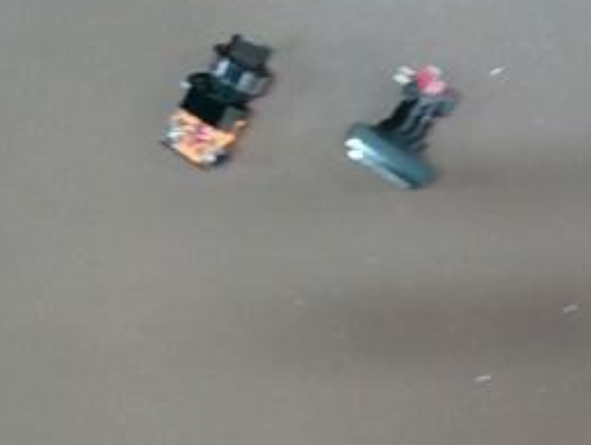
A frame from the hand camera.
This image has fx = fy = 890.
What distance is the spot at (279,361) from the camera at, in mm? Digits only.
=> 558
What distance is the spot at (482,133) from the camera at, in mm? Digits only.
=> 503
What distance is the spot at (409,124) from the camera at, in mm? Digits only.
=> 491
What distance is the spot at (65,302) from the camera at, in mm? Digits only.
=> 582
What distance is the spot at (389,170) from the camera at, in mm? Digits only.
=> 490
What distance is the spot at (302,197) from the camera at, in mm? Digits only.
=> 533
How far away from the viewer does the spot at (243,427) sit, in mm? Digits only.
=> 573
